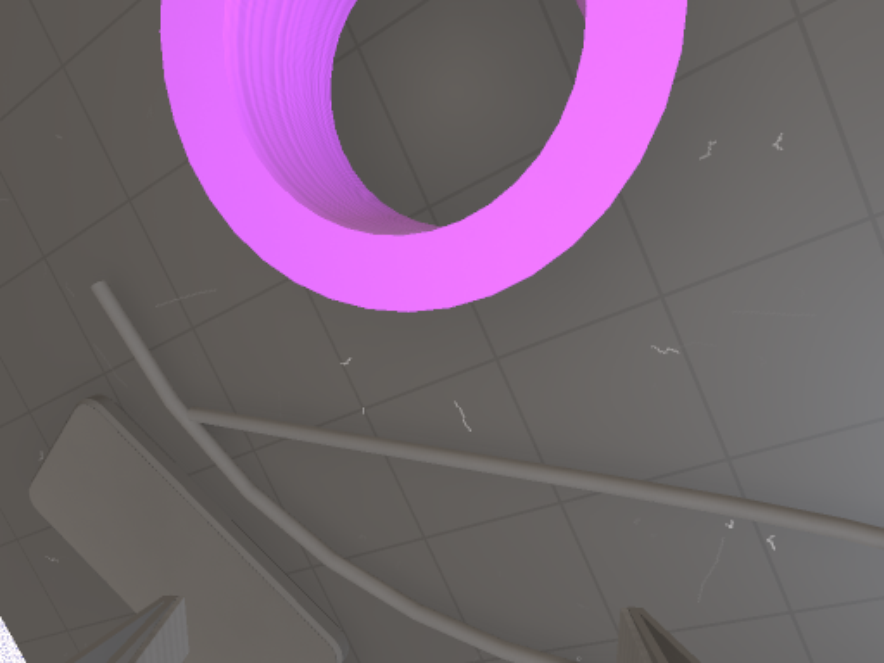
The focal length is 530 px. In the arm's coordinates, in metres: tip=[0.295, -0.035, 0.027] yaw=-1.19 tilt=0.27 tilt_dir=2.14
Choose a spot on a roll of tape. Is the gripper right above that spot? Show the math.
Roll of tape: at (313, 192)
Spot straight below the gripper: (474, 478)
Offset right in the picture ≈ -0.034 m
Offset up in the picture ≈ 0.089 m
Picture right, in the arm's axes = (cos(yaw), sin(yaw)) = (cos(-1.19), sin(-1.19)) = (0.372, -0.928)
Picture up, in the arm's axes = (-sin(yaw), cos(yaw)) = (0.928, 0.372)
Move = offset right × picture right + offset up × picture up = -0.034 × (0.372, -0.928) + 0.089 × (0.928, 0.372) = (0.070, 0.065) m
New position = tip + move = (0.295, -0.035) + (0.070, 0.065) = (0.365, 0.030) m
Distance to move = √(0.070² + 0.065²) = 0.096 m
Lined up (within 0.02 m)? 0.096 ≥ 0.02, so no
